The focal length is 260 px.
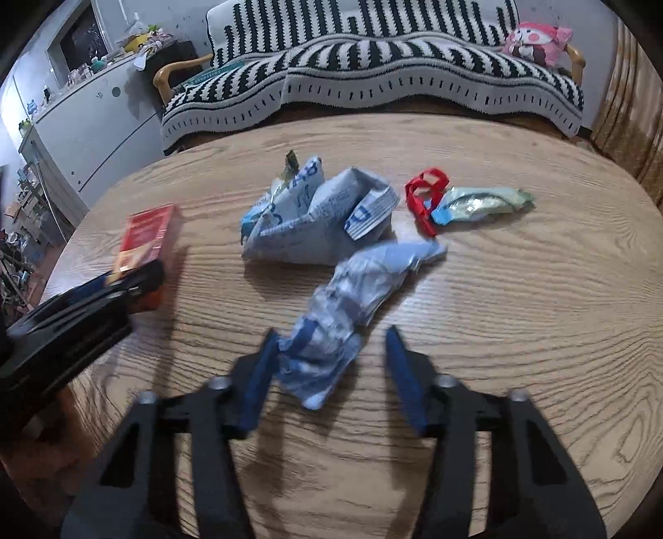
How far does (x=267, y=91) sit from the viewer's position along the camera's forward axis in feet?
2.051

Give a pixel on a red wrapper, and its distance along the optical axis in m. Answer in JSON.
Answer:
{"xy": [427, 195], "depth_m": 0.190}

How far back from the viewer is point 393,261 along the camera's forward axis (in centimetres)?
14.0

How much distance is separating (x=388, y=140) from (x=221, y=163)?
211 millimetres

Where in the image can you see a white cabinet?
(95, 137)

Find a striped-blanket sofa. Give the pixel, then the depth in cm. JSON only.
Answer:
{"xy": [373, 71], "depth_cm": 55.2}

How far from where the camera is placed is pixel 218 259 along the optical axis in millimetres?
193

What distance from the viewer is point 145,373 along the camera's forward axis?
0.478 ft

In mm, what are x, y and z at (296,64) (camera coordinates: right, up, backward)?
(-111, 630, -577)

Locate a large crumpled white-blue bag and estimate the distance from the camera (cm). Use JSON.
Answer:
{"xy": [323, 212], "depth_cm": 14.2}

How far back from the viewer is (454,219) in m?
0.163

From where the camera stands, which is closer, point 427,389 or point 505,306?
point 427,389

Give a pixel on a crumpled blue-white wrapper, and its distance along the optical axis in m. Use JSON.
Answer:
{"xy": [352, 307], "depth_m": 0.125}

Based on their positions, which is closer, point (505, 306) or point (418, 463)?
point (418, 463)

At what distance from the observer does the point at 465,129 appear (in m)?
0.248

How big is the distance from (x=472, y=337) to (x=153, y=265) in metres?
0.206

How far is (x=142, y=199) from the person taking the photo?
0.980ft

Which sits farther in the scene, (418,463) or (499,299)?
(499,299)

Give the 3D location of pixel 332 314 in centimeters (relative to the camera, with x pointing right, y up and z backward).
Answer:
(0.0, -2.0, -11.9)

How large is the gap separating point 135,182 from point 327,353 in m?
0.490

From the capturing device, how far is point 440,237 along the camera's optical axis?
16.8 cm

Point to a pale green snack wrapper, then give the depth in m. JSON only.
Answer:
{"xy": [485, 205], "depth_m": 0.159}

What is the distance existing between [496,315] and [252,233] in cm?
15.8
